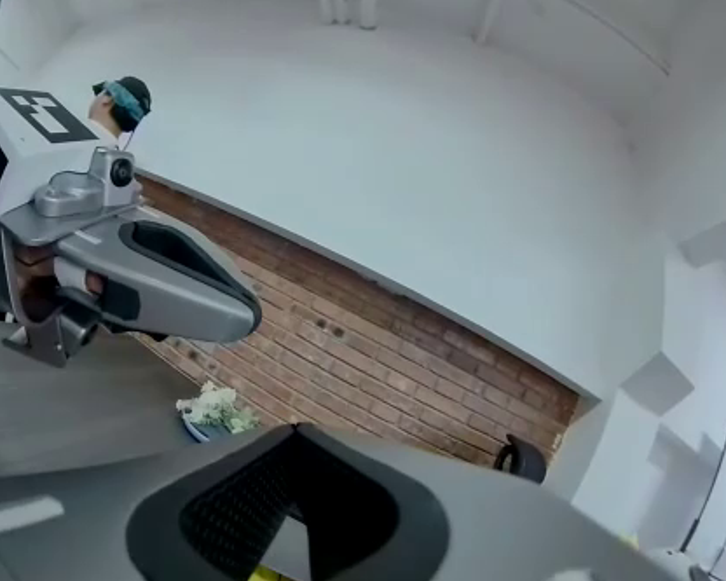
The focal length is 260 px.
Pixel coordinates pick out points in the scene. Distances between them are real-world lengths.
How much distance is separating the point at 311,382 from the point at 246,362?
264mm

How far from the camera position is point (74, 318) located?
9.8cm

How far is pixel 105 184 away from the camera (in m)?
0.099

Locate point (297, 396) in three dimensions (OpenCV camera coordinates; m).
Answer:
(-0.233, 0.400, 0.921)

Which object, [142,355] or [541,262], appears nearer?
[142,355]

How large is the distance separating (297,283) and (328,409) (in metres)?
0.497

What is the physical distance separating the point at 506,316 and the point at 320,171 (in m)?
0.873

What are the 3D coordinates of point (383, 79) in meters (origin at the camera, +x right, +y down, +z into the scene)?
(0.144, -1.023, 1.124)

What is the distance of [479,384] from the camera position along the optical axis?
1006 millimetres

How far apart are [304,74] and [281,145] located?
0.497 meters

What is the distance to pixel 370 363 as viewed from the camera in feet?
3.210

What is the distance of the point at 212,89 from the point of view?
40.83 inches

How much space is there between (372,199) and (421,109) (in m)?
0.557

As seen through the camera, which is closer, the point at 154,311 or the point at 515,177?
the point at 154,311

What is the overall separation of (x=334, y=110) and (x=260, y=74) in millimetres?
500

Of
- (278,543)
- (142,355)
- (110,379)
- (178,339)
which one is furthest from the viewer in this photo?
(178,339)

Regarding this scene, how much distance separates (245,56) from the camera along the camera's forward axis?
1.109m

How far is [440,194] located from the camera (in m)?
1.005

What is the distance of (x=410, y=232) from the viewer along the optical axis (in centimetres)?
95.9

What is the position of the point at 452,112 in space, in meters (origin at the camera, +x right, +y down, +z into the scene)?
(0.446, -0.810, 1.112)

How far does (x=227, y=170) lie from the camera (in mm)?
944

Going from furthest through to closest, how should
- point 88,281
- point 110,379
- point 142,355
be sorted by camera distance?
point 142,355
point 110,379
point 88,281

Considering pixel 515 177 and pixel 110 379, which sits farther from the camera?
pixel 515 177
